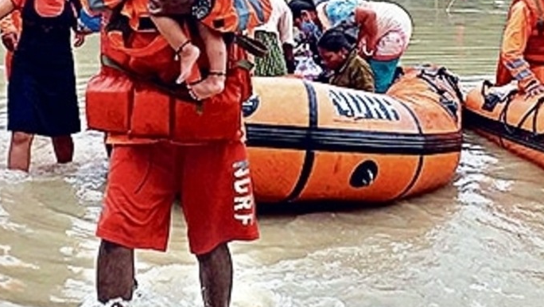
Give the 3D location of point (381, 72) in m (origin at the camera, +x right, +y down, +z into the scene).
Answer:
(0.65, -0.48, 7.07)

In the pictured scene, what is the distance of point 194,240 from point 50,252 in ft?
4.64

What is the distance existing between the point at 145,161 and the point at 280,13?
11.4 feet

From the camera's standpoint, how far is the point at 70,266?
4658 mm

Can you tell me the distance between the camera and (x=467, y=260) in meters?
5.11

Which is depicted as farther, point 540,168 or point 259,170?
point 540,168

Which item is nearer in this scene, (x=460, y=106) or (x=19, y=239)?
(x=19, y=239)

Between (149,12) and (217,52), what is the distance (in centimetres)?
23

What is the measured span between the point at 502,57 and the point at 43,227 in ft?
10.9

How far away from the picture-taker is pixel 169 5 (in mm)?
3389

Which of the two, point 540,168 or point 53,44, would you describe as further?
point 540,168

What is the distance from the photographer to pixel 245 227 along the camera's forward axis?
3.63 m

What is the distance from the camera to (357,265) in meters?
4.96

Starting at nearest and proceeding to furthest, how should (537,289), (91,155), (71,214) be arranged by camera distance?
(537,289) → (71,214) → (91,155)

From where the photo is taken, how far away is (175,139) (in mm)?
3485

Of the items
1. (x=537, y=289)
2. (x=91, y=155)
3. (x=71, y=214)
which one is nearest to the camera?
(x=537, y=289)

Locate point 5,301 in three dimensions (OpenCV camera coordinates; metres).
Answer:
(-0.92, 0.51, 4.13)

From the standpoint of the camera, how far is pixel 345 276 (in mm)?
4752

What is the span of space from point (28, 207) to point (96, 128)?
2153 mm

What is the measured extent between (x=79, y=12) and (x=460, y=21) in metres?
14.4

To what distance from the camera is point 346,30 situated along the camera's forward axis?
6873mm

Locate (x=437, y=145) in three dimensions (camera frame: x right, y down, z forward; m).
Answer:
(0.86, -0.04, 6.18)

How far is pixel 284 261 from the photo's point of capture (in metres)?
4.96
